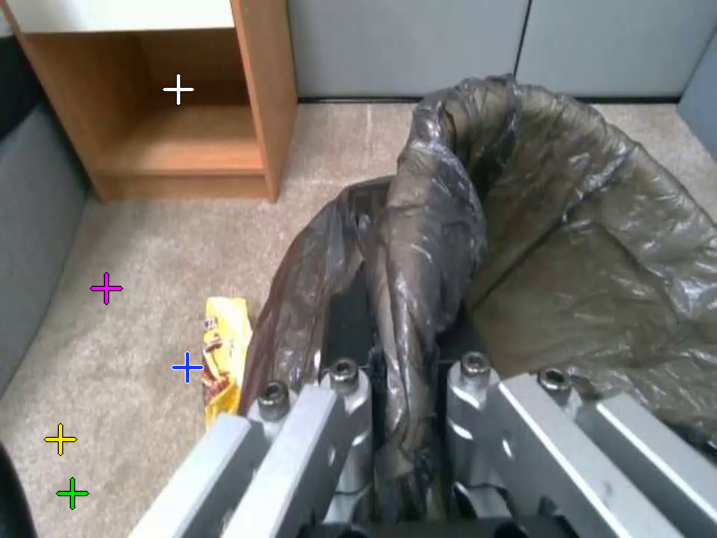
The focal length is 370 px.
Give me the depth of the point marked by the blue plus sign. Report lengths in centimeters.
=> 60.4 cm
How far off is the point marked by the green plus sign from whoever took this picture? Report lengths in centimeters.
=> 50.0 cm
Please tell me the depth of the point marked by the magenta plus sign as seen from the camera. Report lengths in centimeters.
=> 68.6 cm
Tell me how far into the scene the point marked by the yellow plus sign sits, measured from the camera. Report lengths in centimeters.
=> 53.8 cm
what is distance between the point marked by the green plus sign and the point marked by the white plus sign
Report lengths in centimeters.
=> 74.1 cm
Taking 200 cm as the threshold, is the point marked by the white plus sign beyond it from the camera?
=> no
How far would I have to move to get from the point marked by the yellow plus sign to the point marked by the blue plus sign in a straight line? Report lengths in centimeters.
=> 18.4 cm
